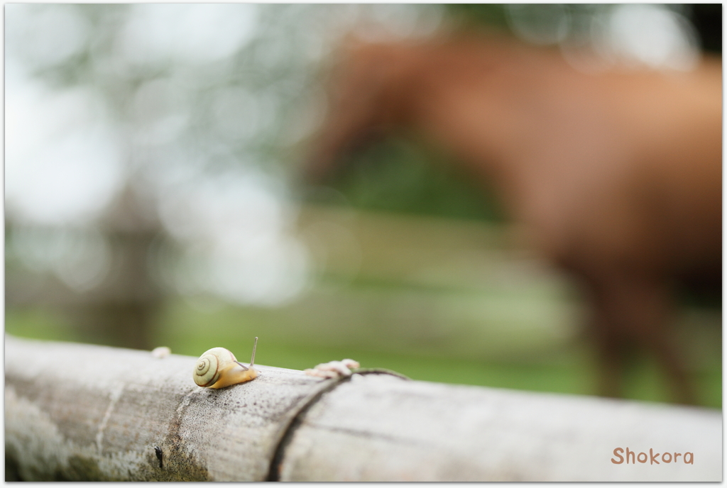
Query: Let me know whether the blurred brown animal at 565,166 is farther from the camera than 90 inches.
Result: Yes
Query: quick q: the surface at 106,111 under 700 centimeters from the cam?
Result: Yes
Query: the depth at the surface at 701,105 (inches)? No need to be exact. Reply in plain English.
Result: Looking through the camera, the surface at 701,105 is about 110 inches away.
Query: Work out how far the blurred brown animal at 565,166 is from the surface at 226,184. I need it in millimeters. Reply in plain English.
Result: The surface at 226,184 lies at a distance from the blurred brown animal at 565,166 of about 2112 millimeters.
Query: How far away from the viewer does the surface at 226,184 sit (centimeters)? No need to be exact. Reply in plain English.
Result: Looking through the camera, the surface at 226,184 is about 424 centimeters away.
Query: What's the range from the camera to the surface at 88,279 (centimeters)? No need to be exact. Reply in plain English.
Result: The surface at 88,279 sits 366 centimeters from the camera.
